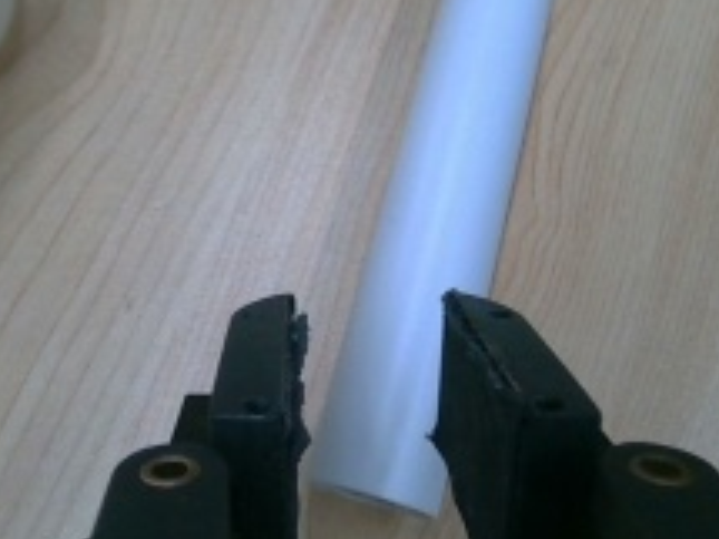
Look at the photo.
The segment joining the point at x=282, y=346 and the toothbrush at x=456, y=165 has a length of 0.074 m.
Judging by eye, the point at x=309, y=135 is 0.172 m from the camera.
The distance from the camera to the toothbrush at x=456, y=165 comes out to 0.149 m.
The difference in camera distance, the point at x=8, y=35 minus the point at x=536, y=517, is 0.098 m.
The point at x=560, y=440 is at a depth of 0.074 m.
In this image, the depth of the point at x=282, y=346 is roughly 0.088 m.
